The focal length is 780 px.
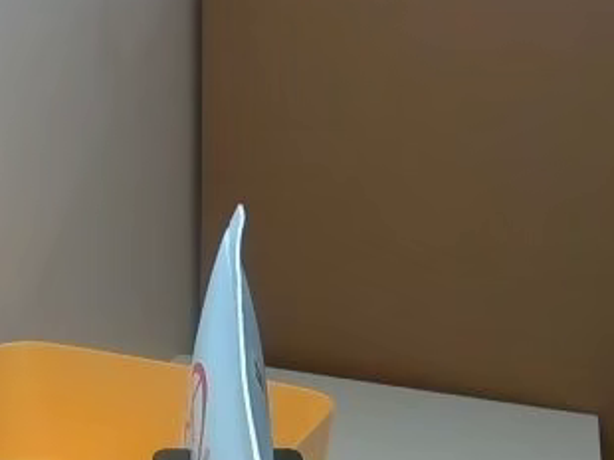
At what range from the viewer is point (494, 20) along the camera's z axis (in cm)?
84.2

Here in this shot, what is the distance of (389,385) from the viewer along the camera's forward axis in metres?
0.937

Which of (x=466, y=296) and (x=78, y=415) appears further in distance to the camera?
(x=466, y=296)

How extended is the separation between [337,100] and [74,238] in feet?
1.119

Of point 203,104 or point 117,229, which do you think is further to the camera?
point 203,104

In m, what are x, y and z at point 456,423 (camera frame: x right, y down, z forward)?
(0.155, 0.204, 0.827)

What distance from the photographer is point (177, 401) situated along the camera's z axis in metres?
0.599

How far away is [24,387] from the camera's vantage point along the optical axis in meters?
0.633

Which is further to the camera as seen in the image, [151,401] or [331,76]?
[331,76]

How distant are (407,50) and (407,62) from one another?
1.2cm

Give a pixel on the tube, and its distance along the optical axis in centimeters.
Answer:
(232, 423), 15.1 centimeters

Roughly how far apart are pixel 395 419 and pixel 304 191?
11.38 inches

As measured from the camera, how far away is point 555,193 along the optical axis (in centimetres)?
84.5

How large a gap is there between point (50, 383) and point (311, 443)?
0.269 metres

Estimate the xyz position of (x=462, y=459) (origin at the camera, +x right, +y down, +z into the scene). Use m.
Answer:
(0.146, 0.217, 0.742)

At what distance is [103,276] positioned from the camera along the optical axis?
2.674 ft

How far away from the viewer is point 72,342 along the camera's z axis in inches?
30.14

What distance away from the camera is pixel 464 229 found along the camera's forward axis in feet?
2.901
